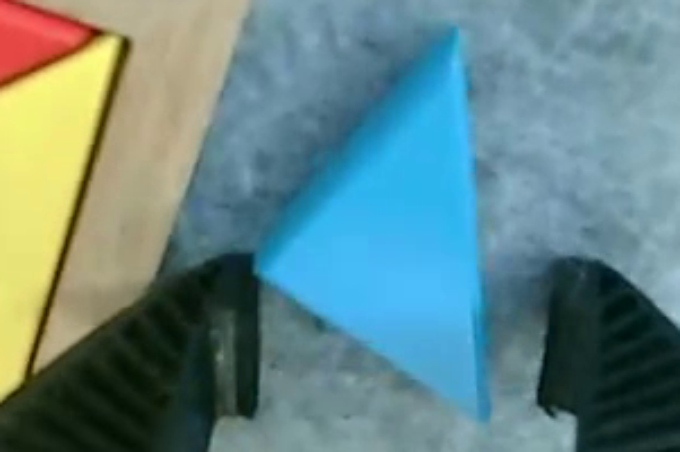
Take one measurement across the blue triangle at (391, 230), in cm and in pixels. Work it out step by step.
Physical span ~ 2.3 cm
Edge pixels: (265, 241), (477, 223)
Span in the image = sqrt((477 - 265)**2 + (241 - 223)**2) = 213 px
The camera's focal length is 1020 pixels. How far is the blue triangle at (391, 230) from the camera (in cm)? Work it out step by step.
Distance from the camera = focal length * physical span / span in the image = 1020 * 2.3 / 213 = 11.0 cm
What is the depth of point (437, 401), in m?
0.127
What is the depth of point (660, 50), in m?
0.109
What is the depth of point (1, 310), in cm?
11.2
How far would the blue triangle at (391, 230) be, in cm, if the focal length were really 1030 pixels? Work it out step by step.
Distance from the camera = focal length * physical span / span in the image = 1030 * 2.3 / 213 = 11.1 cm
